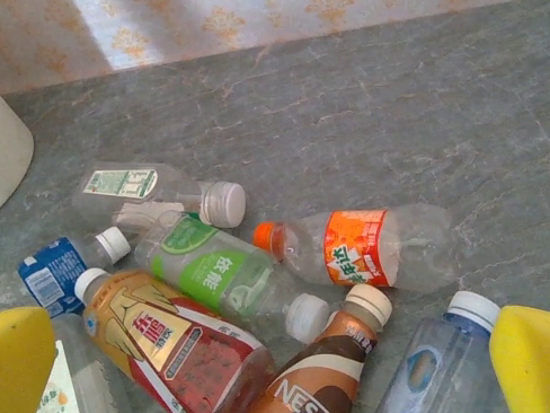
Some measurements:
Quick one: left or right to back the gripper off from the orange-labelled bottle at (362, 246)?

left

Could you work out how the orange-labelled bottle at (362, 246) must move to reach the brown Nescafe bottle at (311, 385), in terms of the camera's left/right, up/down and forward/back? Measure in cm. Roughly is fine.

left 4 cm, down 7 cm, back 4 cm

